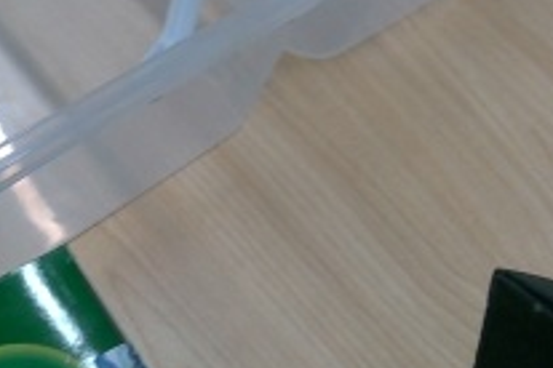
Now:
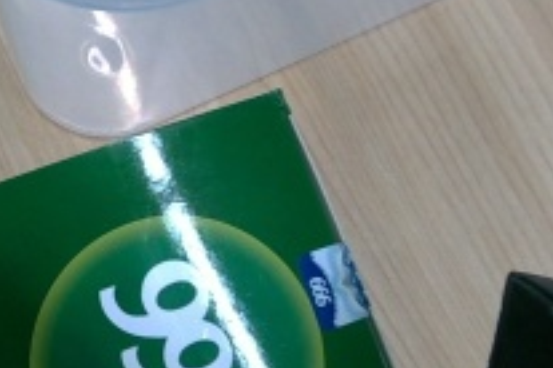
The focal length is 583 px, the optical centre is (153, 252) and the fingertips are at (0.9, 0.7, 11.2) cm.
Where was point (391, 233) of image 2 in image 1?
[222, 323]
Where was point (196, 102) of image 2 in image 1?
[49, 250]
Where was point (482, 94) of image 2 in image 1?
[272, 203]
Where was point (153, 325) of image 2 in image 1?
out of view
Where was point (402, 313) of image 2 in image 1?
out of view
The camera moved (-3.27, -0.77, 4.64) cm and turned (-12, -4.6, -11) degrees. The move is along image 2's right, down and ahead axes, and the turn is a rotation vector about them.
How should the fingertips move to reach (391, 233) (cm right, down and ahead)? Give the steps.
Match in image 1: (222, 323)
Lens distortion: small
Without the rotation = (222, 323) rotated by (12, 4.6, 11) degrees = (266, 218)
Disparity in x = 266 - 391 = -125 px
Pixels from centre = 266 - 153 = 113 px
Depth = (focal length · move right - pixels from centre · move ahead) / disparity = (583 · (-3.27) - 113 · 4.64) / (-125) = (-1906.41 - 524.32) / (-125) = -2430.73 / (-125) = 19.4 cm
Right of the camera = (x - centre x) · depth / focal length = (391 - 153) · 19.4 / 583 = 7.9 cm
Down from the camera = (y - centre y) · depth / focal length = (233 - 252) · 19.4 / 583 = -0.6 cm
Offset = (right, down, depth) - fingertips = (7.9, -0.6, 19.4) - (0.9, 0.7, 11.2) = (7.0, -1.3, 8.2) cm
If I closed now, would that point be between the fingertips? no
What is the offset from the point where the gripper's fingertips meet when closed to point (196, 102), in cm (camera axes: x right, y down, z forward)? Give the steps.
Match in image 1: (49, 250)
Lens distortion: small
Without the rotation = (49, 250) rotated by (12, 4.6, 11) degrees = (109, 112)
Disparity in x = 109 - 196 = -87 px
Pixels from centre = 109 - 153 = -44 px
Depth = (focal length · move right - pixels from centre · move ahead) / disparity = (583 · (-3.27) - (-44) · 4.64) / (-87) = (-1906.41 - (-204.16)) / (-87) = -1702.25 / (-87) = 19.6 cm
Right of the camera = (x - centre x) · depth / focal length = (196 - 153) · 19.6 / 583 = 1.4 cm
Down from the camera = (y - centre y) · depth / focal length = (102 - 252) · 19.6 / 583 = -5.0 cm
Offset = (right, down, depth) - fingertips = (1.4, -5.0, 19.6) - (0.9, 0.7, 11.2) = (0.5, -5.7, 8.4) cm
If I closed now, would that point be between the fingertips? no
